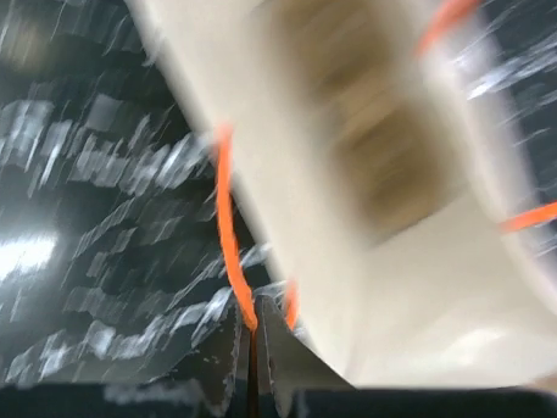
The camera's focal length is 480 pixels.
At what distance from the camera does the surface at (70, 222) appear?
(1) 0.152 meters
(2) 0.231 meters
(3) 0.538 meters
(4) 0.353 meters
(4) 0.353 meters
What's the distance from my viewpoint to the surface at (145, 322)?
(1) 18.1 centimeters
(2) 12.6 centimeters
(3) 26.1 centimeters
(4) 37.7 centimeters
(4) 37.7 centimeters
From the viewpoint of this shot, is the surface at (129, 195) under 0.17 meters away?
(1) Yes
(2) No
(2) No
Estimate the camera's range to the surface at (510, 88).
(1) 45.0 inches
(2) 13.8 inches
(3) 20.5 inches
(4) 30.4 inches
(3) 20.5 inches
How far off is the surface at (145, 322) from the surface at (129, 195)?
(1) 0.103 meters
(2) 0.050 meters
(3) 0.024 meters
(1) 0.103 meters
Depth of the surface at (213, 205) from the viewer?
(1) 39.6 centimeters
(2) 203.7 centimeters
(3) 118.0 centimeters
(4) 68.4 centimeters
(1) 39.6 centimeters
